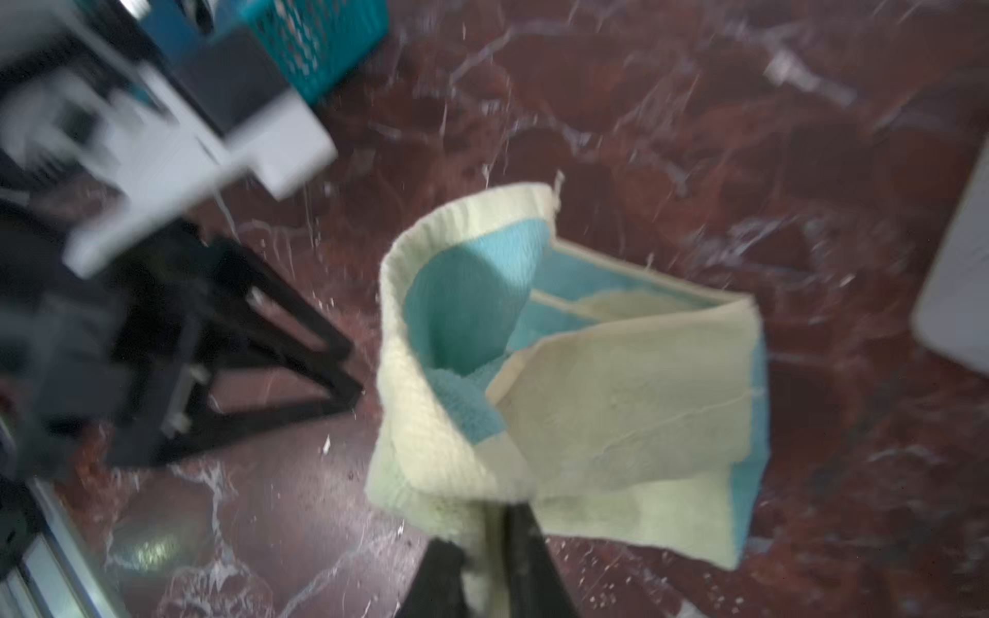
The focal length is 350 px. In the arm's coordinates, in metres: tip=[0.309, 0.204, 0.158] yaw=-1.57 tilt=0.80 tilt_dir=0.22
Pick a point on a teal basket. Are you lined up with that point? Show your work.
Teal basket: pixel (317, 37)
Going straight down, the gripper lands at: (478, 510)
Gap right in the image ≈ -0.174 m
Gap up in the image ≈ 0.344 m
Image right, in the arm's axes = (cos(yaw), sin(yaw)) = (cos(-1.57), sin(-1.57)) = (0.001, -1.000)
Image up, in the arm's axes = (-sin(yaw), cos(yaw)) = (1.000, 0.001)
Move = gap right × image right + gap up × image up = -0.174 × (0.001, -1.000) + 0.344 × (1.000, 0.001) = (0.344, 0.174) m
New position = tip + move = (0.309, 0.204) + (0.344, 0.174) = (0.653, 0.378) m
Distance to move = √(0.344² + 0.174²) = 0.386 m
Lined up (within 0.02 m)? 0.386 ≥ 0.02, so no
